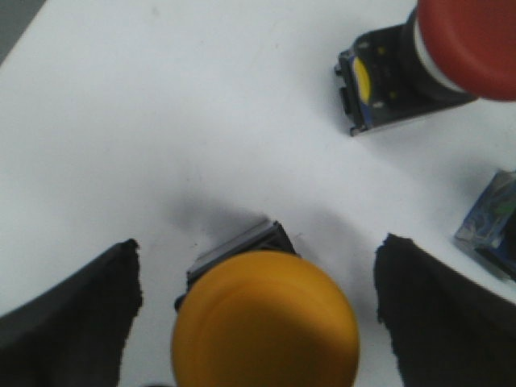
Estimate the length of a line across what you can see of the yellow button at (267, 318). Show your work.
True span ≈ 3.6 cm
Edge pixels: (176, 318), (355, 318)
Span in pixels = 355 - 176 = 179 px
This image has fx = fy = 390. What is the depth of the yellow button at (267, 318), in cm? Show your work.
Depth = focal length × true span / span in pixels = 390 × 3.6 / 179 = 7.8 cm
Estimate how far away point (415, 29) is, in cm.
9.3
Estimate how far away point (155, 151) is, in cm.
15.2
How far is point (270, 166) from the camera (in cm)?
15.5
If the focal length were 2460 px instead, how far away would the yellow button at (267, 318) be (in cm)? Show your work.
Depth = focal length × true span / span in pixels = 2460 × 3.6 / 179 = 49.5 cm
